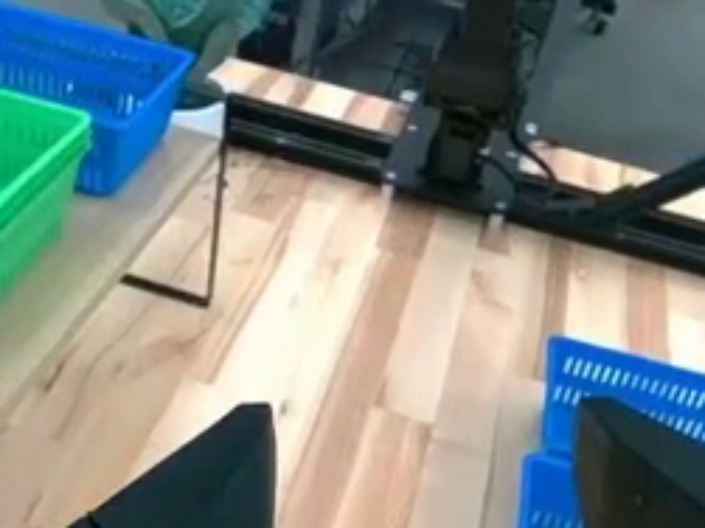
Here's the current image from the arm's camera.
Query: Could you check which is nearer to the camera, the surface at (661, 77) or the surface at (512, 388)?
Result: The surface at (512, 388) is nearer the lens.
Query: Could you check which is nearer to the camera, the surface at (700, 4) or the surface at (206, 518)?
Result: The surface at (206, 518) is nearer the lens.
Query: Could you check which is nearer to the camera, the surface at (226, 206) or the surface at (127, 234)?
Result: The surface at (127, 234) is nearer the lens.
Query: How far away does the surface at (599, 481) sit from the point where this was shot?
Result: 3.8 inches.
